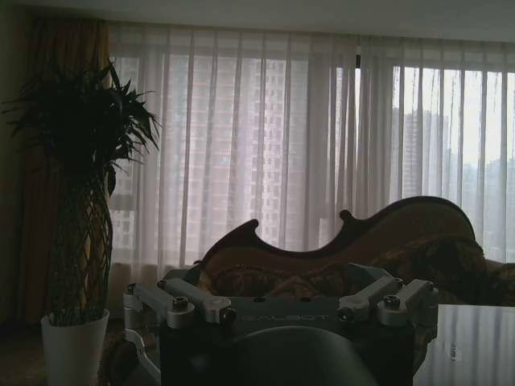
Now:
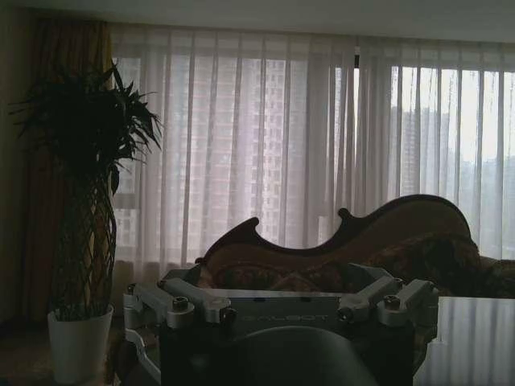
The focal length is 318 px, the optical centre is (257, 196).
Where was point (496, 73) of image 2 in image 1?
[500, 74]
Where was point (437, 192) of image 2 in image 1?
[439, 194]
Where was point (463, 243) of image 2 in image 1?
[468, 246]
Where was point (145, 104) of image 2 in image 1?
[142, 104]
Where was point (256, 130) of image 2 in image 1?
[256, 132]
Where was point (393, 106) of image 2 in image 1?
[395, 107]
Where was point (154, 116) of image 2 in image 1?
[151, 115]
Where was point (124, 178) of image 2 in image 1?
[122, 179]
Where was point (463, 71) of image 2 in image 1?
[466, 72]
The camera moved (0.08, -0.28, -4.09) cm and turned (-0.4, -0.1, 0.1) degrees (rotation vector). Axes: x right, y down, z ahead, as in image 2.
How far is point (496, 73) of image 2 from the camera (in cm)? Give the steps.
Same point in image 1: (500, 74)
Lens distortion: small
With the camera's turn undone = (500, 74) rotated by (0.4, 0.1, -0.1) degrees = (501, 71)
Disparity in x = 501 − 496 = 5 px, too small to triangulate
Estimated depth ≈ 256.1 cm
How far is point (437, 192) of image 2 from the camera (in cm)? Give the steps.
Same point in image 1: (439, 194)
Lens distortion: small
With the camera's turn undone = (439, 194) rotated by (0.4, 0.1, -0.1) degrees = (440, 191)
Disparity in x = 440 − 437 = 3 px, too small to triangulate
Estimated depth ≈ 251.4 cm
